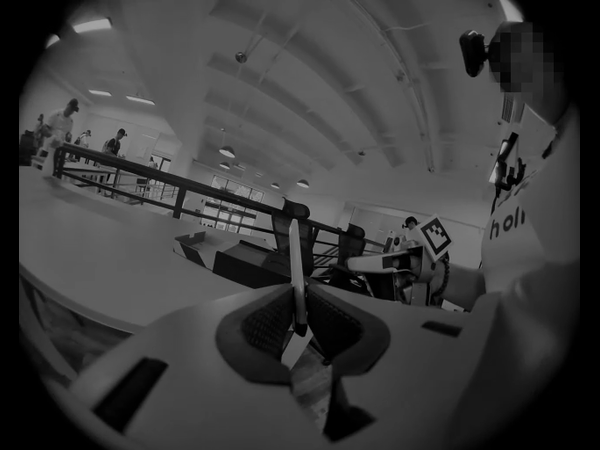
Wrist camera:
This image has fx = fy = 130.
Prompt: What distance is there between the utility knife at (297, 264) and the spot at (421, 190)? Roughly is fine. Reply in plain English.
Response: Straight-line distance, the utility knife at (297, 264) to the spot at (421, 190): 5.0 m.

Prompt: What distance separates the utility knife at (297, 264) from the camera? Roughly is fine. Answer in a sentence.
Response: In camera coordinates, the utility knife at (297, 264) has a depth of 0.1 m.

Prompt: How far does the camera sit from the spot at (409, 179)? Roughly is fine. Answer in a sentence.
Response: Seen from the camera, the spot at (409, 179) lies at a depth of 3.4 m.

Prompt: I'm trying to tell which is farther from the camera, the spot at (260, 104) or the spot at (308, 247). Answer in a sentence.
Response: Of the spot at (260, 104) and the spot at (308, 247), the more remote from the camera is the spot at (260, 104).

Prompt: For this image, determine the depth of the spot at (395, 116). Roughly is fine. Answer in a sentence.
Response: The estimated depth of the spot at (395, 116) from the camera is 2.1 m.

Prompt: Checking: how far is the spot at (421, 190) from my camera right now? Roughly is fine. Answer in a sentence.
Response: The distance between the lens and the spot at (421, 190) is 3.2 m.

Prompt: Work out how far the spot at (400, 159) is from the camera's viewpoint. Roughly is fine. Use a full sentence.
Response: The distance from the camera to the spot at (400, 159) comes out to 3.3 m.

